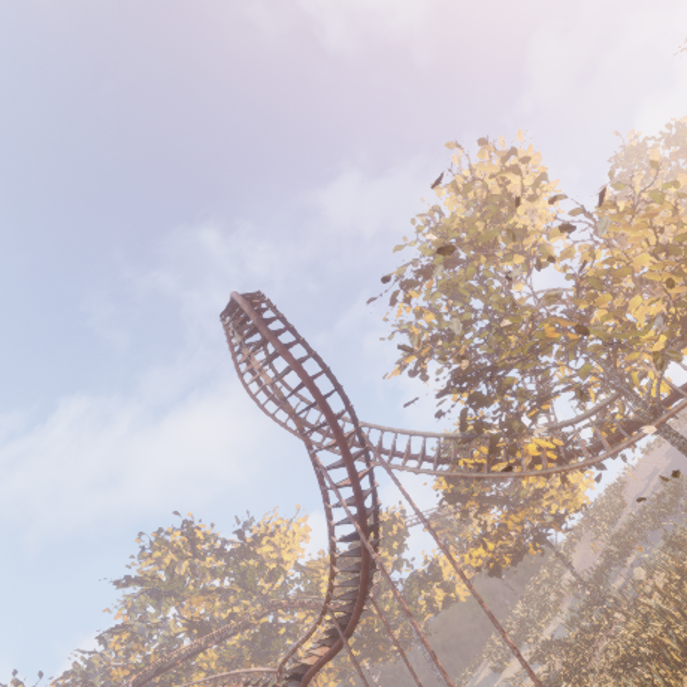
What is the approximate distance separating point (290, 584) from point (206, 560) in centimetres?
1345

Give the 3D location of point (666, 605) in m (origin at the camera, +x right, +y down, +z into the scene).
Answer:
(16.31, 13.26, 27.61)

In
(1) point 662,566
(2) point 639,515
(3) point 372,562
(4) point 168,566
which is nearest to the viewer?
(3) point 372,562

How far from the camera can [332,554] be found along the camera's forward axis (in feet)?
67.5

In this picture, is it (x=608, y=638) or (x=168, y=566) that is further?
(x=168, y=566)

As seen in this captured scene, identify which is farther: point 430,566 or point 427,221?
point 430,566

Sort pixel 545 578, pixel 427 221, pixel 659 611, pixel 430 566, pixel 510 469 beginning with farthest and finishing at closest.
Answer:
pixel 545 578 → pixel 430 566 → pixel 659 611 → pixel 427 221 → pixel 510 469

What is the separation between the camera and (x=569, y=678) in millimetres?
32561

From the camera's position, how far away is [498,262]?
82.5 feet

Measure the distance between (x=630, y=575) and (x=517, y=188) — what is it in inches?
1312

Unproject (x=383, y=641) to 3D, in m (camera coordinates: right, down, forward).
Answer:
(3.91, 32.98, 57.04)

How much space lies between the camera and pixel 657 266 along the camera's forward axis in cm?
1678

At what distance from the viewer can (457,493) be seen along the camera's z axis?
4245 centimetres

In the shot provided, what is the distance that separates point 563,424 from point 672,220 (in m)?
10.2

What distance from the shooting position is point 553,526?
35.6 metres

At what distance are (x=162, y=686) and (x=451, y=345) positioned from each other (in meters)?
62.2

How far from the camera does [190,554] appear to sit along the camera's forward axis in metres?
76.4

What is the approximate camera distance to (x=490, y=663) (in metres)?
56.9

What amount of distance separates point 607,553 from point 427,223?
38.8 meters

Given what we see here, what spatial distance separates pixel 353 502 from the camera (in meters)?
19.2

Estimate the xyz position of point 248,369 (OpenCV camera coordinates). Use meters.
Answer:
(-6.10, 1.54, 29.65)

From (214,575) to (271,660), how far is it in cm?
1271

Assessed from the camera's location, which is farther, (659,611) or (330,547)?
(659,611)
